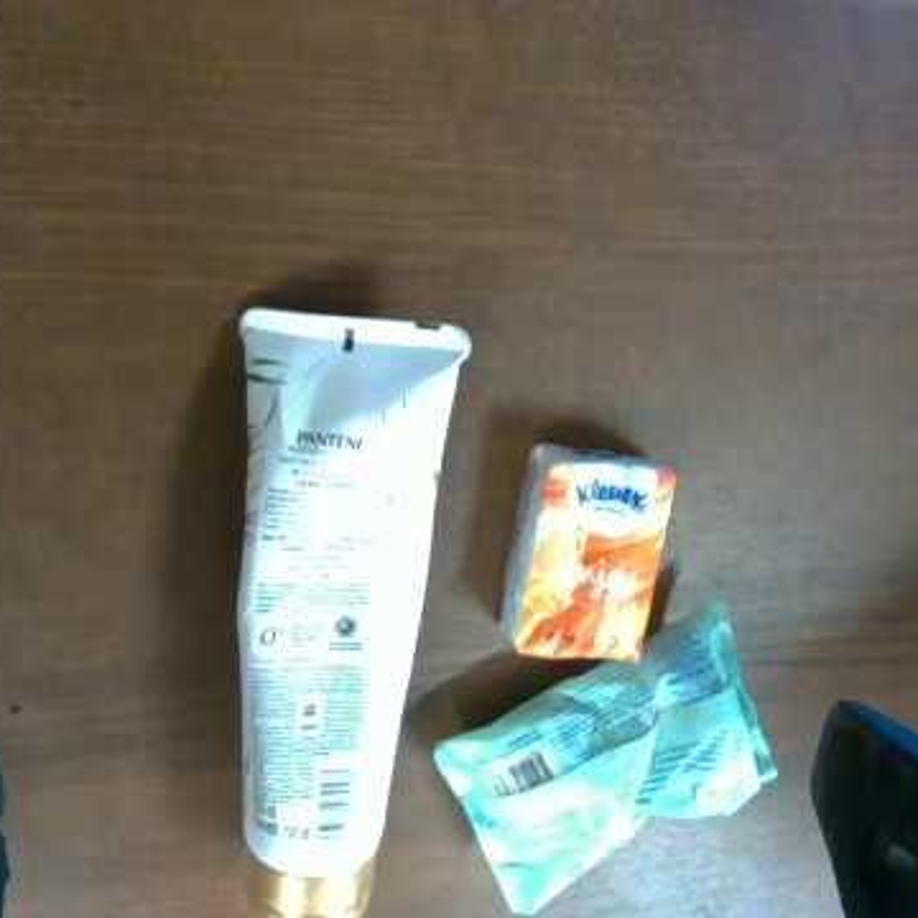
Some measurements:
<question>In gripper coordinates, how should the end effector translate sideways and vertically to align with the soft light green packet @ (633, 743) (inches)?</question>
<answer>right: 3.3, down: 6.3</answer>
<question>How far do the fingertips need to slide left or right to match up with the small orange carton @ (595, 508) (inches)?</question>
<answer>right: 2.6</answer>
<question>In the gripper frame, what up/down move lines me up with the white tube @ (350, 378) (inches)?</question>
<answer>down: 0.8</answer>
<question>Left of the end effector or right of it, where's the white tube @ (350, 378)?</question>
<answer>left</answer>
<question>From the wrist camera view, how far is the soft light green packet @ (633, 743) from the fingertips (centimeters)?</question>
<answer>24.2</answer>
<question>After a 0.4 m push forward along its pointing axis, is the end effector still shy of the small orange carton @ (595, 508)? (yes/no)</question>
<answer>No.</answer>
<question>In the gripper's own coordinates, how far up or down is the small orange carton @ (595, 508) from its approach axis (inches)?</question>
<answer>down: 2.8</answer>
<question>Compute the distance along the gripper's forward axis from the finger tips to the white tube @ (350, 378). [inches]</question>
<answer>7.0</answer>
